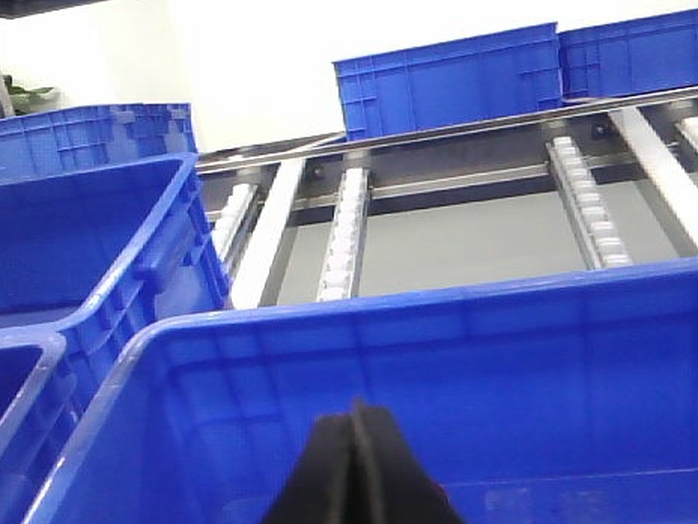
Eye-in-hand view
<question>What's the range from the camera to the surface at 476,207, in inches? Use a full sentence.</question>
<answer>The surface at 476,207 sits 40.9 inches from the camera.</answer>
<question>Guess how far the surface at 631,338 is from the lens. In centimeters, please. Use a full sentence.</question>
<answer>Seen from the camera, the surface at 631,338 lies at a depth of 43.9 centimeters.</answer>
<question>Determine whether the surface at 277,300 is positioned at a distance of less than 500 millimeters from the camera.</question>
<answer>no</answer>
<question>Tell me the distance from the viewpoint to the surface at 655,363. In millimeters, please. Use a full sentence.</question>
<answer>Relative to the camera, the surface at 655,363 sits at a depth of 446 millimeters.</answer>
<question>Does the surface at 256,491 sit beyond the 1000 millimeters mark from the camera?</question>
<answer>no</answer>
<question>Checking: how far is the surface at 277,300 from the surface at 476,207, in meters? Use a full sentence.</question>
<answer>distance from the surface at 277,300 to the surface at 476,207 is roughly 0.352 meters</answer>
